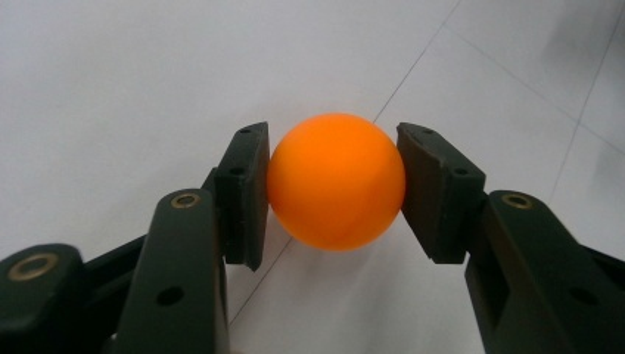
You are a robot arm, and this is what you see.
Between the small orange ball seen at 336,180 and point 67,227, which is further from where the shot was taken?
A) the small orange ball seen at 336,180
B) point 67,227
B) point 67,227
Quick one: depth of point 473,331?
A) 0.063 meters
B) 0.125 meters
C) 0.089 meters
B) 0.125 meters
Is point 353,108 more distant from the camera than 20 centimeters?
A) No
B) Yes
A) No
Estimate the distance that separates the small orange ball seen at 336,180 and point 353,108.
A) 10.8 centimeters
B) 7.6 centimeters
B) 7.6 centimeters
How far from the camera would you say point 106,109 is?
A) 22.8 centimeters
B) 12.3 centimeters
B) 12.3 centimeters
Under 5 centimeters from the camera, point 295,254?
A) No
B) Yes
A) No
